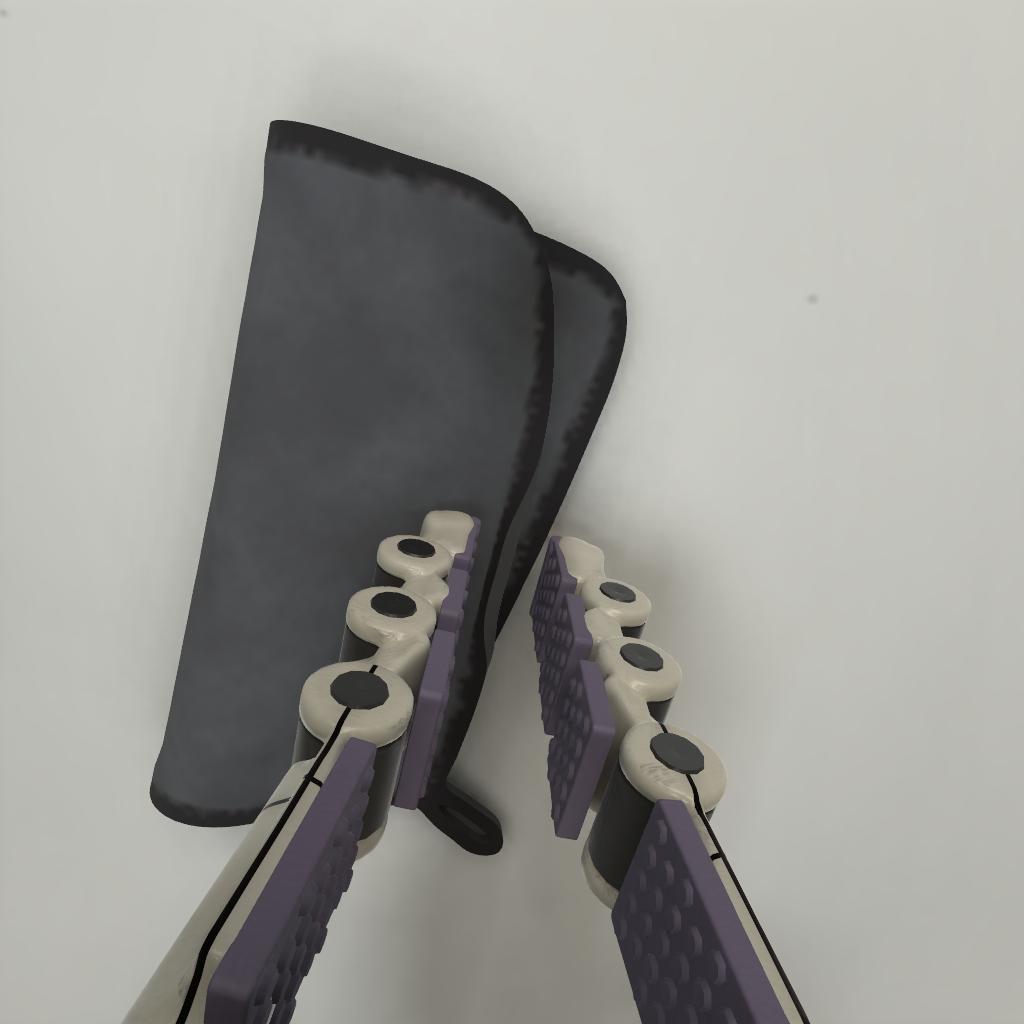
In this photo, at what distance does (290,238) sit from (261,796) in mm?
142

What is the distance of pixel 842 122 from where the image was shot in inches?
6.20

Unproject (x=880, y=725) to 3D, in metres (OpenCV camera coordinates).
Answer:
(0.112, 0.065, 0.203)

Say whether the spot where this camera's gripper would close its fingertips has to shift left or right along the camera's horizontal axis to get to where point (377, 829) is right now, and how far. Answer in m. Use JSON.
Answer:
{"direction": "left", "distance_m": 0.017}

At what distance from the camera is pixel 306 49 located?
0.505 feet

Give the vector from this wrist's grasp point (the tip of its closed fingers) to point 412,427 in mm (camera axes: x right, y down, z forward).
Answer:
(-22, -40, 12)

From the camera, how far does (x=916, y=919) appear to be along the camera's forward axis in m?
0.224

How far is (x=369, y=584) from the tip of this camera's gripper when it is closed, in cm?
4.1

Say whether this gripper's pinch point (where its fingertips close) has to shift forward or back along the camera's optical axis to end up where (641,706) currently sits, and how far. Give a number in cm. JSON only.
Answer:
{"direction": "back", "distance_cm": 4.3}

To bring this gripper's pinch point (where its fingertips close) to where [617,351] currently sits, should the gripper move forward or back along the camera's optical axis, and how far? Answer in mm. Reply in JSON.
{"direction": "forward", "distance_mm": 19}

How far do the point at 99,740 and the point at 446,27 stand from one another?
8.67 inches

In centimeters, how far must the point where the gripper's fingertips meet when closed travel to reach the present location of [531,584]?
4.3

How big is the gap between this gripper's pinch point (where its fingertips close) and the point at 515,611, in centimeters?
4.6

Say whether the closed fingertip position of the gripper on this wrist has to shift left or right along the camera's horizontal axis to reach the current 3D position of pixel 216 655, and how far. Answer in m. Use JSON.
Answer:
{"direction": "left", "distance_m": 0.072}

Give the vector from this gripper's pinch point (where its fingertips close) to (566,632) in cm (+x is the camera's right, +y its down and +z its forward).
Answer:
(1.2, 0.3, -2.3)

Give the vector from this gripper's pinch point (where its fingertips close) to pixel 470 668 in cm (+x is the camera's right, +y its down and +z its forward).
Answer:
(-1.0, 2.4, 3.9)

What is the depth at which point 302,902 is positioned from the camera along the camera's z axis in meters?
0.063

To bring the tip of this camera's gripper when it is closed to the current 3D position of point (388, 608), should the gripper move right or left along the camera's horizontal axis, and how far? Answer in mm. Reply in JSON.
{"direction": "left", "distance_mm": 19}

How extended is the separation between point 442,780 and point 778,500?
0.417ft

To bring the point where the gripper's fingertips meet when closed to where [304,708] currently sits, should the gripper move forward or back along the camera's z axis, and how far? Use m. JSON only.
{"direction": "back", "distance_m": 0.063}
